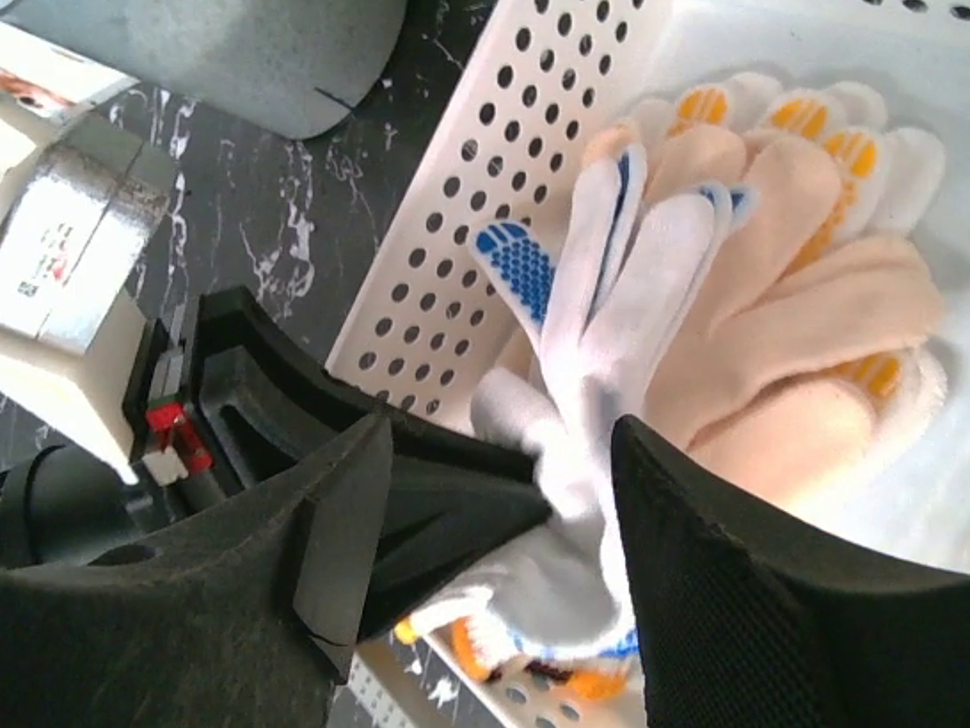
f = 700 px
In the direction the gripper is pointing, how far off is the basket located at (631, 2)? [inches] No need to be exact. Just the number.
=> 9
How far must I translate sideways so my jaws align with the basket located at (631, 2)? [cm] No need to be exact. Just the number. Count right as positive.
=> 5
